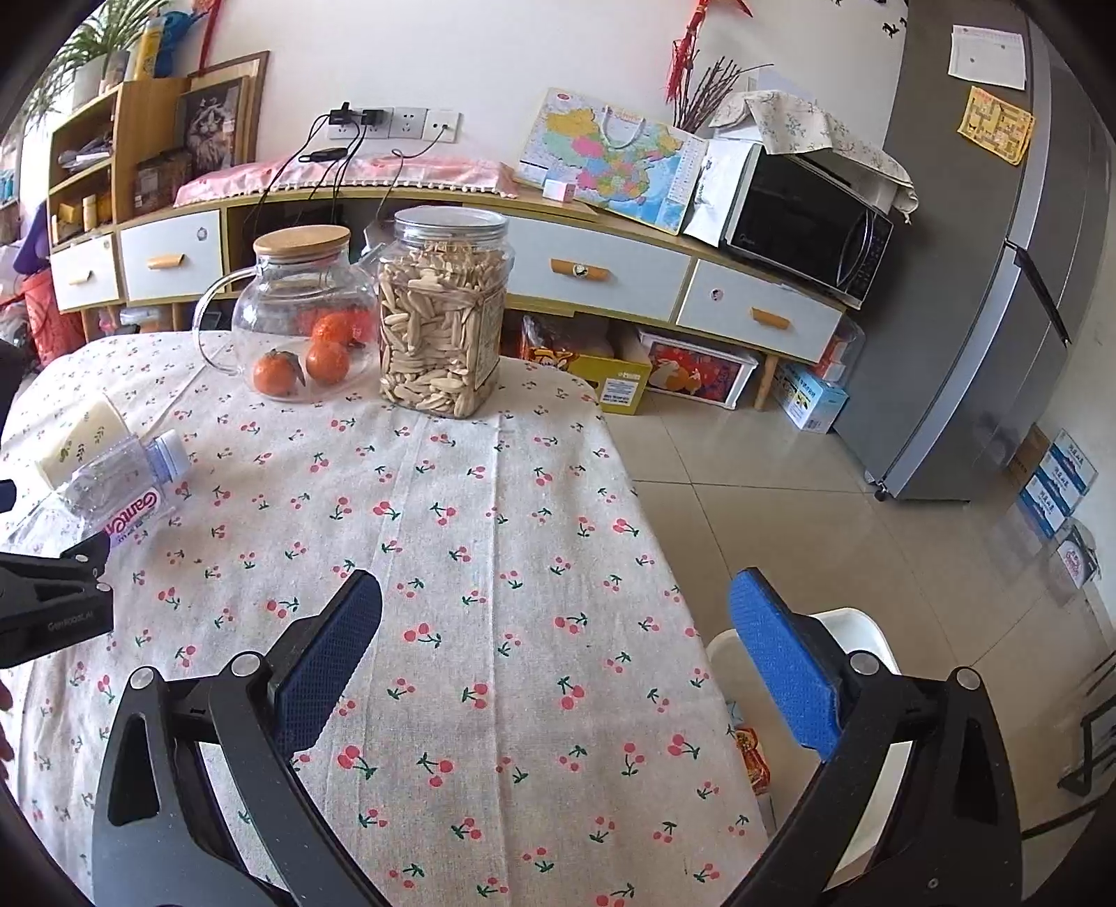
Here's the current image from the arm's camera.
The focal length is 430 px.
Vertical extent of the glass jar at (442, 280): 14.7 centimetres.
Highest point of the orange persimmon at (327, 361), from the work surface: 4.0 centimetres.
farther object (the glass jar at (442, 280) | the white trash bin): The white trash bin.
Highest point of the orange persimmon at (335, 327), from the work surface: 6.1 centimetres.
